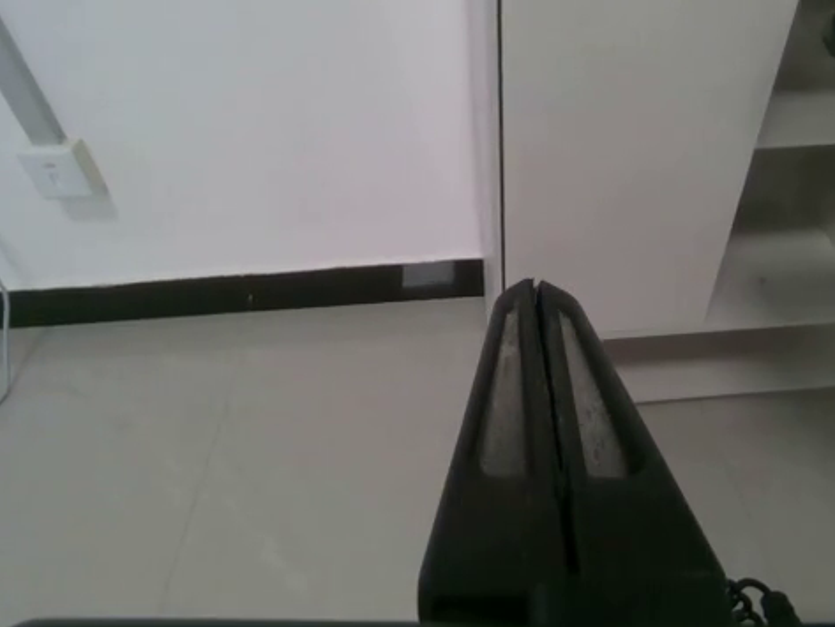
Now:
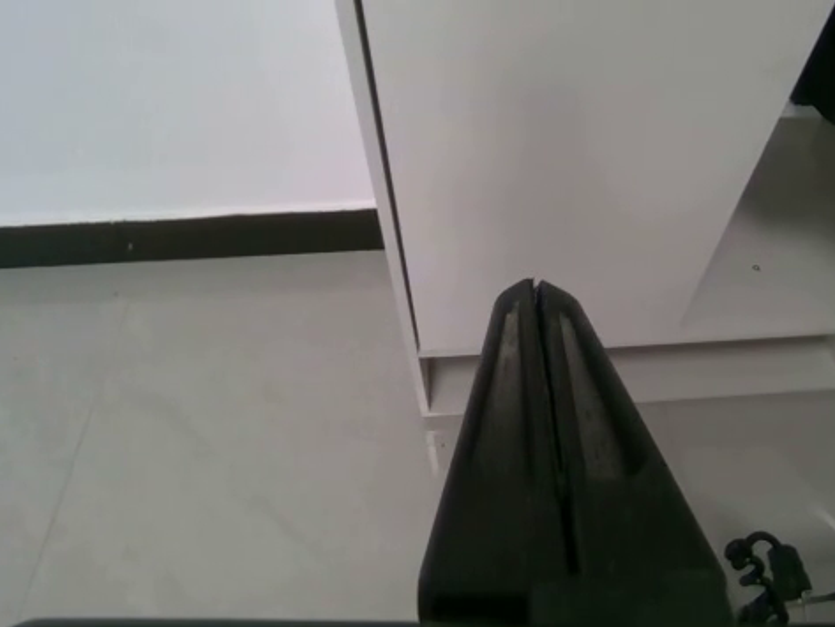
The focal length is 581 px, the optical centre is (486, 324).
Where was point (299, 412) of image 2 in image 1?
[398, 417]
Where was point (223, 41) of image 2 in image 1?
[356, 130]
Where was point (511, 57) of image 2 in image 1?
[595, 100]
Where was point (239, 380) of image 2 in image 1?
[346, 395]
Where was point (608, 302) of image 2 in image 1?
[655, 293]
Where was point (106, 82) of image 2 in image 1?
[266, 162]
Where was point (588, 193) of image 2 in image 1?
[641, 197]
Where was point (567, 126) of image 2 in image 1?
[628, 147]
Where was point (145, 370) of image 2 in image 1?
[268, 389]
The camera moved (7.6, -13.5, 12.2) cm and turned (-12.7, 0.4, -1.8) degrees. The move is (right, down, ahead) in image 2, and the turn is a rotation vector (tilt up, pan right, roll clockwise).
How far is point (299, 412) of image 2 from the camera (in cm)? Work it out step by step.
Match in image 1: (398, 417)
Lens distortion: small
With the camera's turn undone = (398, 417) rotated by (12.7, -0.4, 1.8) degrees = (394, 285)
Shift in y = 285 - 412 = -127 px
Pixels from centre = 285 - 324 = -39 px
Depth = (focal length * move down - pixels from centre * move ahead) / shift = (581 * (-13.5) - (-39) * 12.2) / (-127) = (-7843.5 - (-475.8)) / (-127) = -7367.7 / (-127) = 58.0 cm
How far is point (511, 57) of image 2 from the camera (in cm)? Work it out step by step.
Match in image 1: (595, 100)
Lens distortion: small
With the camera's turn undone = (595, 100) rotated by (12.7, -0.4, 1.8) degrees = (614, -60)
Shift in y = -60 - 57 = -117 px
Pixels from centre = -60 - 324 = -384 px
Depth = (focal length * move down - pixels from centre * move ahead) / shift = (581 * (-13.5) - (-384) * 12.2) / (-117) = (-7843.5 - (-4684.8)) / (-117) = -3158.7 / (-117) = 27.0 cm
